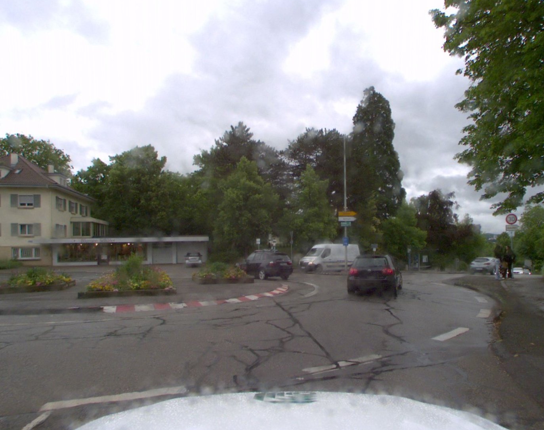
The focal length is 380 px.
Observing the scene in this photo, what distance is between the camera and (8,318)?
977 cm

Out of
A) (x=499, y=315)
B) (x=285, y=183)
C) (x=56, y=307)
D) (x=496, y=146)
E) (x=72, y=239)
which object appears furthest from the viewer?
(x=285, y=183)

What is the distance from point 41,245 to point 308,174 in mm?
30607

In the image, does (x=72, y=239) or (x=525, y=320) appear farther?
(x=72, y=239)

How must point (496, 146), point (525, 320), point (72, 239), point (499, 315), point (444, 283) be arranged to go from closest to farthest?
point (525, 320) < point (499, 315) < point (496, 146) < point (444, 283) < point (72, 239)

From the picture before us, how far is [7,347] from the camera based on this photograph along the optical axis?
6388 mm

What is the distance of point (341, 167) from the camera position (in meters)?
45.7

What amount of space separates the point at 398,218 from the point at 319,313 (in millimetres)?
42526

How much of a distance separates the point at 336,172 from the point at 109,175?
32.4m

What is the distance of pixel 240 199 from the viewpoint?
36581 mm

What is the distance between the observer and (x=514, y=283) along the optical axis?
15.4 metres

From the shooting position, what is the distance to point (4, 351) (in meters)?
6.04

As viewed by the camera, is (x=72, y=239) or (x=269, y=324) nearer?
(x=269, y=324)

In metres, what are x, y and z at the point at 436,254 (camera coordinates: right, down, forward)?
(24.11, 5.73, 55.33)

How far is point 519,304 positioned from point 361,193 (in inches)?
1541

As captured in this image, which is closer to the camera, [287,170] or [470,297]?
[470,297]

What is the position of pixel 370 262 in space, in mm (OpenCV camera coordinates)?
(3769, 1795, 14495)

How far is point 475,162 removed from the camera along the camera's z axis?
14.4 m

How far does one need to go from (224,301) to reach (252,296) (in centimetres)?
132

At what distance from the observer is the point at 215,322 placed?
8.41 m

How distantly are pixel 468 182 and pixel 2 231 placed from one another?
4644 cm

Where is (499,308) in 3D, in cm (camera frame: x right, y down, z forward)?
(594, 240, 972)

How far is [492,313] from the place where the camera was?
29.7 ft
